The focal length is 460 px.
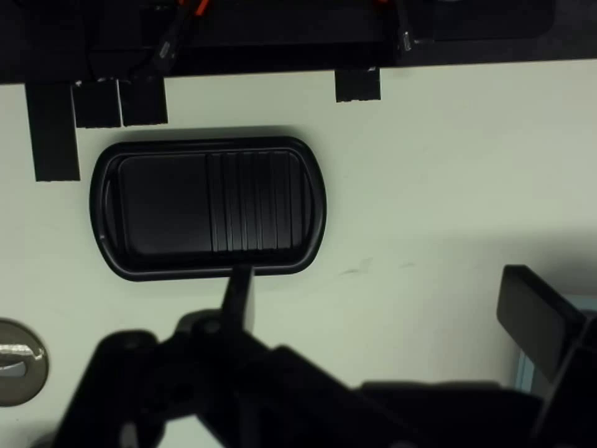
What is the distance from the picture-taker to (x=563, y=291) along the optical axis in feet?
1.944

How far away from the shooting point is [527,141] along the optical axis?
0.553m

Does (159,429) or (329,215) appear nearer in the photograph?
(159,429)

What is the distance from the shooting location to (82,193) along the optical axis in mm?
522

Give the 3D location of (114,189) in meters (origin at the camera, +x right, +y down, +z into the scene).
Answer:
(-0.211, -0.040, 0.517)

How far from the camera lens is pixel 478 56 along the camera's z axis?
0.533 metres

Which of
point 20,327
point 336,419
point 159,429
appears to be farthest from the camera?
point 20,327

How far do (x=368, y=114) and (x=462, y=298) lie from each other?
26.1 centimetres

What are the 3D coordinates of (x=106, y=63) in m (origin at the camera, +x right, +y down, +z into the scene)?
(-0.225, -0.187, 0.528)

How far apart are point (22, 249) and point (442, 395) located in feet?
1.825

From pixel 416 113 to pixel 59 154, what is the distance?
41.3 centimetres

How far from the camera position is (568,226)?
57.6 cm

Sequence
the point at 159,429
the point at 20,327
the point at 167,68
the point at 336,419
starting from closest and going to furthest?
1. the point at 336,419
2. the point at 159,429
3. the point at 167,68
4. the point at 20,327

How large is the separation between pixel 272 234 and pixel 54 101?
0.945ft

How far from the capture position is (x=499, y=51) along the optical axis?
535 millimetres

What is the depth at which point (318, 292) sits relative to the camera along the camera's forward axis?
0.569 metres

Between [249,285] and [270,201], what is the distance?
401 millimetres

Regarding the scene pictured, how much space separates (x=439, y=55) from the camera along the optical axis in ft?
1.735

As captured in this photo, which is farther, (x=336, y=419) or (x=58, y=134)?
(x=58, y=134)

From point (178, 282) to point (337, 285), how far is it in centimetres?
19.5

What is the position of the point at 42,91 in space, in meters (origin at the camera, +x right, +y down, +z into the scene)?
(-0.285, -0.148, 0.501)

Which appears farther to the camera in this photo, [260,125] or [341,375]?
[341,375]

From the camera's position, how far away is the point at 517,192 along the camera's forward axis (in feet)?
1.849
